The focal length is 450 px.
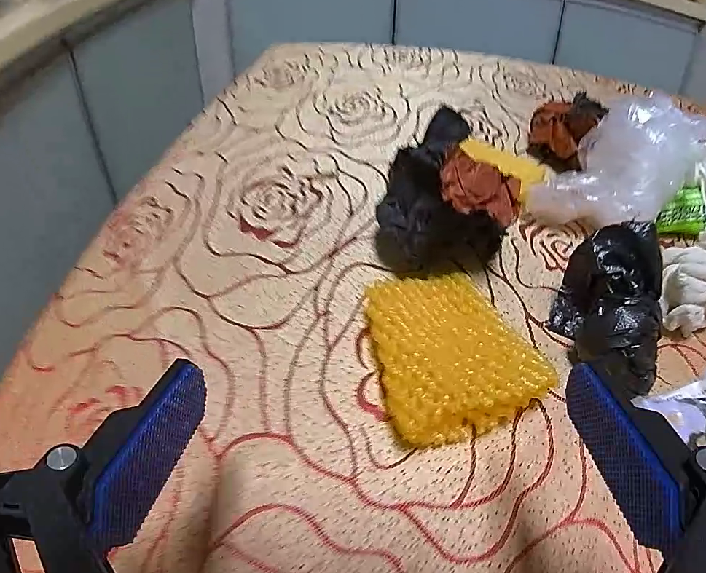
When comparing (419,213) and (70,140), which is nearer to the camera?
(419,213)

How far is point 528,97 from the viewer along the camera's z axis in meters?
0.395

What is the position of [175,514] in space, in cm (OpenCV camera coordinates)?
(-6.9, 8.9, 14.8)

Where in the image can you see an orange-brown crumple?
[477,190]

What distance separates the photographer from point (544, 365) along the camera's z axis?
0.557ft

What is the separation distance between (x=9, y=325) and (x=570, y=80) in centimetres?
72.9

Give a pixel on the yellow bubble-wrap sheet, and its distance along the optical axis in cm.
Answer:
(452, 357), 17.5 cm

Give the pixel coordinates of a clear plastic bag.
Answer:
[637, 168]

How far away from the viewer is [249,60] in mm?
890

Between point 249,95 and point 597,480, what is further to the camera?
point 249,95

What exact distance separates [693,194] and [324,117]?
29.6cm

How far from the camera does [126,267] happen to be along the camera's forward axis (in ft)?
0.778

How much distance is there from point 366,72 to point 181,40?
1.944 feet

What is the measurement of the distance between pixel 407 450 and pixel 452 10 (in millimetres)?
888

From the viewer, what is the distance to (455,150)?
0.184 meters

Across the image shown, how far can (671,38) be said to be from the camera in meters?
0.725

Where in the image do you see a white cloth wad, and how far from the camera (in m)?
[693, 285], 0.180 m

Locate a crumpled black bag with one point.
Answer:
(613,306)

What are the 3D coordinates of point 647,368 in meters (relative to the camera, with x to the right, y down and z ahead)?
(0.117, 0.036, 0.151)

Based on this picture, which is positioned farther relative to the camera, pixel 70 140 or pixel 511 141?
pixel 70 140

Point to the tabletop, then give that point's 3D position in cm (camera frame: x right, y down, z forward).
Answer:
(275, 521), at (-3.0, 8.7, 14.9)

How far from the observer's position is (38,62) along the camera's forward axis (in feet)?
1.306

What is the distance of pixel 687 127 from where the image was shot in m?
0.197
